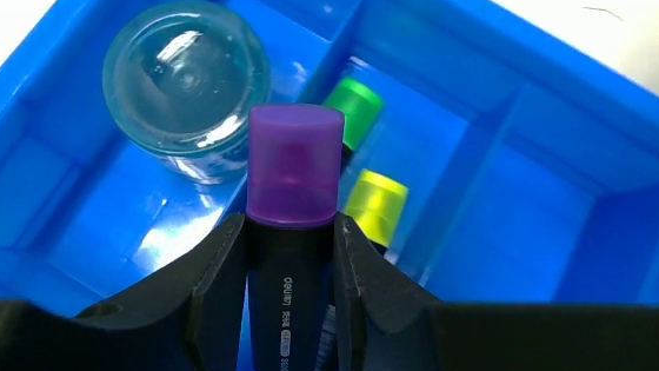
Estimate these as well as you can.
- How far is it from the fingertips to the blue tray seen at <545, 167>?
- 175 millimeters
